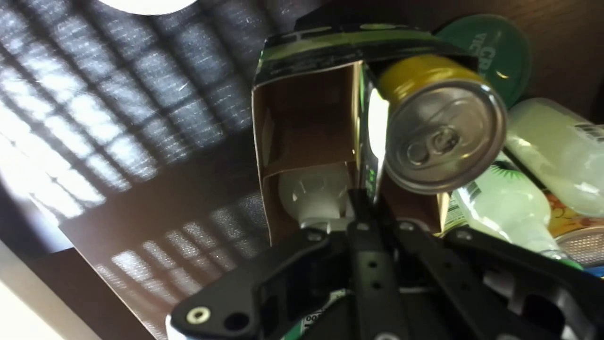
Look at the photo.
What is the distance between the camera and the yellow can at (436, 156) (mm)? about 134 mm
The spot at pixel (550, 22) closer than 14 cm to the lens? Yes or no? no
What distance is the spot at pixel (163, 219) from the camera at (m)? about 0.363 m
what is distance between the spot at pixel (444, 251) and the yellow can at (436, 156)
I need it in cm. about 4.3 cm
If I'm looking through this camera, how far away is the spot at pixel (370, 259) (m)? about 0.100 m
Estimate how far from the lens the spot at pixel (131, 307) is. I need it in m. about 0.433 m
